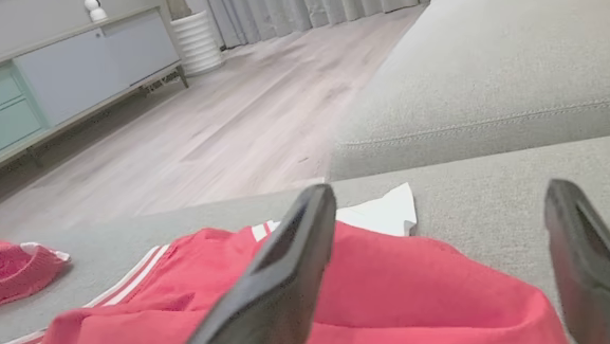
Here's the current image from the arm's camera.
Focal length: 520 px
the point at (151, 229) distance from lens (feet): 2
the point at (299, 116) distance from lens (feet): 7
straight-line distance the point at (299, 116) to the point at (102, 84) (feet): 4
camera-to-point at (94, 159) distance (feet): 8
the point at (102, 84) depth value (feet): 9
